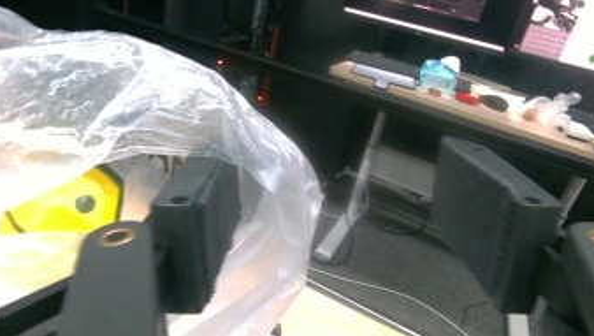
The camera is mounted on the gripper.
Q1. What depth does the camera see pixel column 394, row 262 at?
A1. About 153.4 centimetres from the camera.

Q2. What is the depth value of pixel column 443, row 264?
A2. Roughly 158.0 centimetres.

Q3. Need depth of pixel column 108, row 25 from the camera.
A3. The depth is 128.6 centimetres.

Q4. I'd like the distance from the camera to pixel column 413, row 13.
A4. Roughly 134.5 centimetres from the viewpoint.

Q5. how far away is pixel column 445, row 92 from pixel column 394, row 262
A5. Best guess: 73.5 centimetres.

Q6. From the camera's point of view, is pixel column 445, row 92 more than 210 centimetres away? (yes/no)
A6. no

